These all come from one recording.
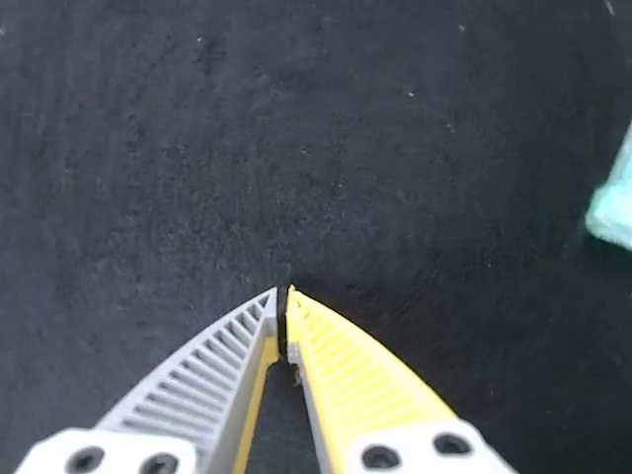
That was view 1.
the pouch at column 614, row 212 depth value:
12.4 centimetres
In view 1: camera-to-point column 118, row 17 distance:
12.9 centimetres
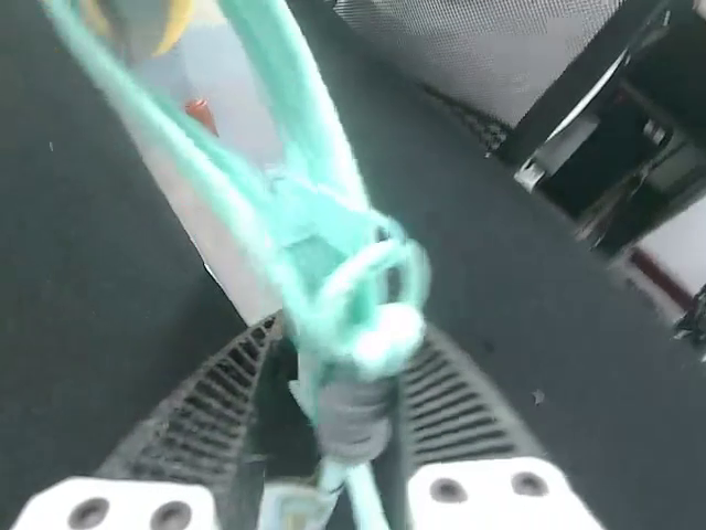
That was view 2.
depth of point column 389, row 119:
45.7 centimetres
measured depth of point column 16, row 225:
26.8 centimetres
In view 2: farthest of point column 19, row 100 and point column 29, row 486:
point column 19, row 100
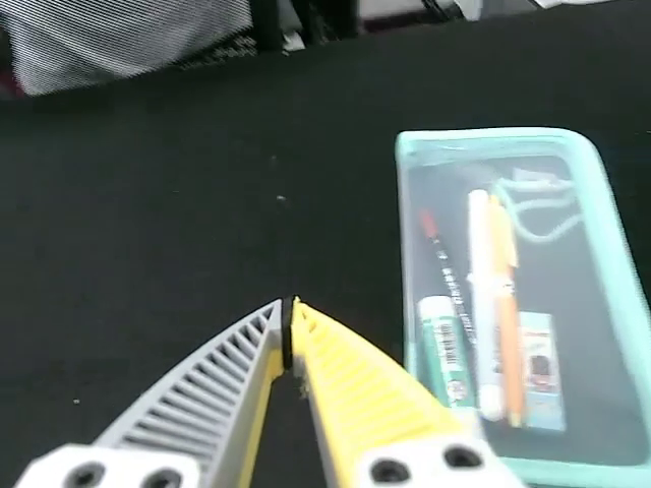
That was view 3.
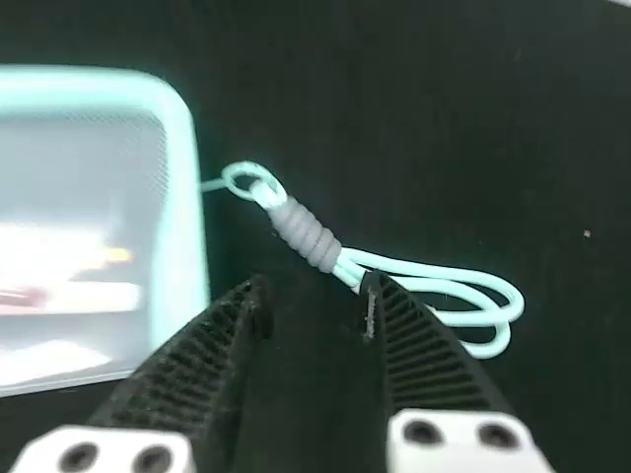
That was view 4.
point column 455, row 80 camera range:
25.4 centimetres
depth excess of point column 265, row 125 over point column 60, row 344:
3.9 centimetres
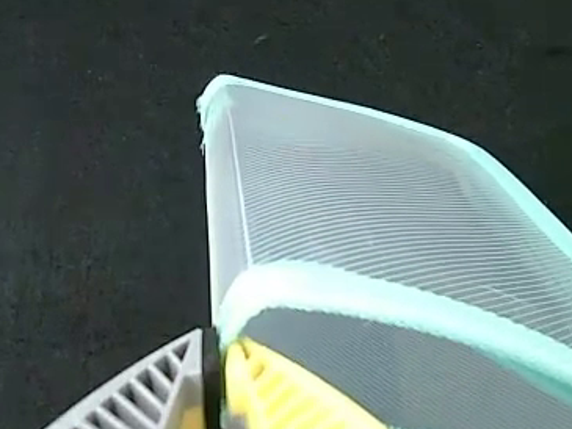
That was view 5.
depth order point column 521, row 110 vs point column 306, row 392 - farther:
point column 521, row 110
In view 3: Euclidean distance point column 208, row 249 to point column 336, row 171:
11.9 centimetres
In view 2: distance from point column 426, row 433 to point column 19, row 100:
33.9 centimetres
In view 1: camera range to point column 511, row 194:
12.8 centimetres
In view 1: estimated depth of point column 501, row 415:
12.8 centimetres
